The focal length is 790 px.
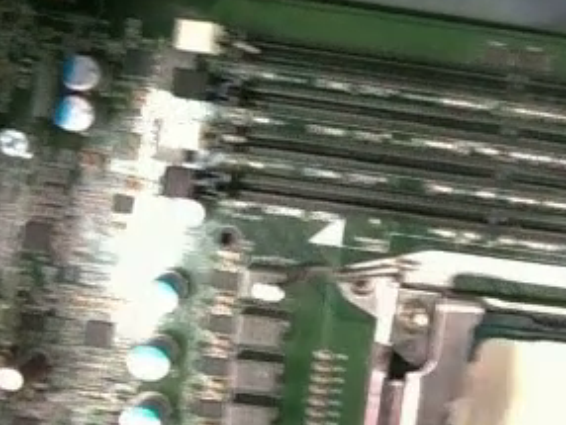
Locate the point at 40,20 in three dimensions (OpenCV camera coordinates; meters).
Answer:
(-0.055, -0.044, 0.188)

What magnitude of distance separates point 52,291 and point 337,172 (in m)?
0.072

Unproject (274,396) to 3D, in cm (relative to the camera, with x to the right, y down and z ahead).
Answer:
(-0.1, 4.3, 18.8)

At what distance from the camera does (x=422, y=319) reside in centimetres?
18.0

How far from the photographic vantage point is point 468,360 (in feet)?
0.583

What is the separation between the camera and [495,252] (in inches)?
7.08

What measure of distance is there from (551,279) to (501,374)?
0.025m

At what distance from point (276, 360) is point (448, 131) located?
0.067 m

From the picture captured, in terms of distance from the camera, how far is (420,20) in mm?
177

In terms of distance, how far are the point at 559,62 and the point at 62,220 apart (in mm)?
121

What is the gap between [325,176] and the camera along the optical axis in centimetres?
18.3

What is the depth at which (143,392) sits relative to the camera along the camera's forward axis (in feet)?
0.635

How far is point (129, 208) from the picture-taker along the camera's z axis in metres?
0.190

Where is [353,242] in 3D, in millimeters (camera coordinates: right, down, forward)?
(17, 7, 184)

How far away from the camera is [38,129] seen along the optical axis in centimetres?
19.1

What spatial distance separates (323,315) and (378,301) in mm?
14

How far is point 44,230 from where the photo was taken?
192 millimetres
